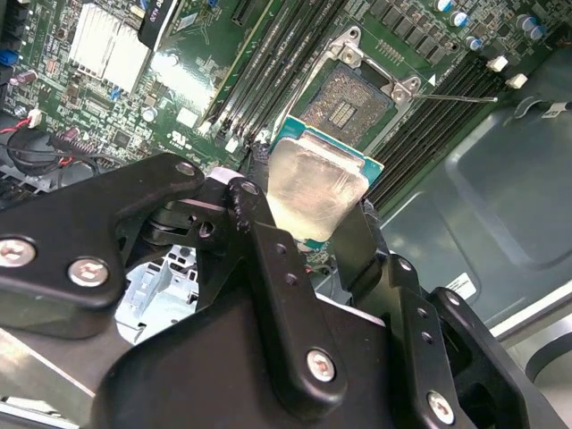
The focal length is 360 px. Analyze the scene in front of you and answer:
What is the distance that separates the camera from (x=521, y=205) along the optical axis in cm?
20.8

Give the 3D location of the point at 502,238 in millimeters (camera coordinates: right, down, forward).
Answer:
(129, 15, 207)

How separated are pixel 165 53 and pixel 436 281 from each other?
0.784ft

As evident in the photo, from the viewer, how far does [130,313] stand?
0.283 metres

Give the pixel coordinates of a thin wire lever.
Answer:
(458, 98)

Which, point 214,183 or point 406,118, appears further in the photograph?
point 406,118

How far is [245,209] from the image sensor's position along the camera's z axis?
4.05 inches

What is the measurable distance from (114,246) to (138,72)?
211 mm

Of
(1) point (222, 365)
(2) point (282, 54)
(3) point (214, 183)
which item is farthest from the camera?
(2) point (282, 54)

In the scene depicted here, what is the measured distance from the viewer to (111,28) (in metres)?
0.226

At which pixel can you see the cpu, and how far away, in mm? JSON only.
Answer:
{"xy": [317, 184], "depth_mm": 148}

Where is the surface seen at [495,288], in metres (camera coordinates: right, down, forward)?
(0.116, 0.041, 0.193)

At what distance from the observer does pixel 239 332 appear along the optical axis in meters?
0.070

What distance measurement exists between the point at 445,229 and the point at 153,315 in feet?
0.752

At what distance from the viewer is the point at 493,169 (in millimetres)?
240

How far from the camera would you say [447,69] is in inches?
9.62

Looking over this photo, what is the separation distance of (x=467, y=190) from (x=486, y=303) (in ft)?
0.293

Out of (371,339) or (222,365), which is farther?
(371,339)

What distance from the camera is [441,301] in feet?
0.364
